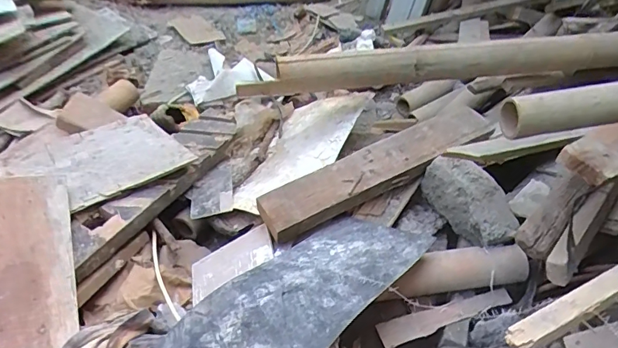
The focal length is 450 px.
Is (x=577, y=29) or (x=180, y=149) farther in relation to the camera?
(x=577, y=29)

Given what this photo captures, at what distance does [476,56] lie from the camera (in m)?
1.07

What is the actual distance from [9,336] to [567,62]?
1.31 meters

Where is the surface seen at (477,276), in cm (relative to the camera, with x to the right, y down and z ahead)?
(29.5, 17.9, 79.2)

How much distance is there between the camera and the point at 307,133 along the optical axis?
112.3 cm

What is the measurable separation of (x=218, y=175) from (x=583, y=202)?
0.75 meters

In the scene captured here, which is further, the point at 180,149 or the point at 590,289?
the point at 180,149

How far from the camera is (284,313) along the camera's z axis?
24.82 inches

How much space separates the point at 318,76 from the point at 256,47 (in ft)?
4.21

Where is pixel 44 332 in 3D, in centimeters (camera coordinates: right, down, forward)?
(-39.7, 23.8, 68.1)

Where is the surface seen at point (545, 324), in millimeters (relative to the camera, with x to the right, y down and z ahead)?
(270, 172, 517)

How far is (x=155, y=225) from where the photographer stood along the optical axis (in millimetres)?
939

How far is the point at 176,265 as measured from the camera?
0.91m

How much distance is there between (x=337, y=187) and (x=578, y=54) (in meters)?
0.75

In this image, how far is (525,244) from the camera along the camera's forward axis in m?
0.70

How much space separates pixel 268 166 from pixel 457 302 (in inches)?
20.16

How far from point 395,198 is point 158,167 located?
50.1 centimetres

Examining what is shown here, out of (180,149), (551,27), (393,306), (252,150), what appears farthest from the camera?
(551,27)

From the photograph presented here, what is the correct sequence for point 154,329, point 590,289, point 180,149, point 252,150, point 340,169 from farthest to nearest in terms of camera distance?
point 252,150, point 180,149, point 340,169, point 154,329, point 590,289

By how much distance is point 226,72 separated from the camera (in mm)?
1321

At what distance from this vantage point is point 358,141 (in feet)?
3.77

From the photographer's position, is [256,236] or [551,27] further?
[551,27]

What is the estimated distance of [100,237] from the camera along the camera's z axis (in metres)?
0.83
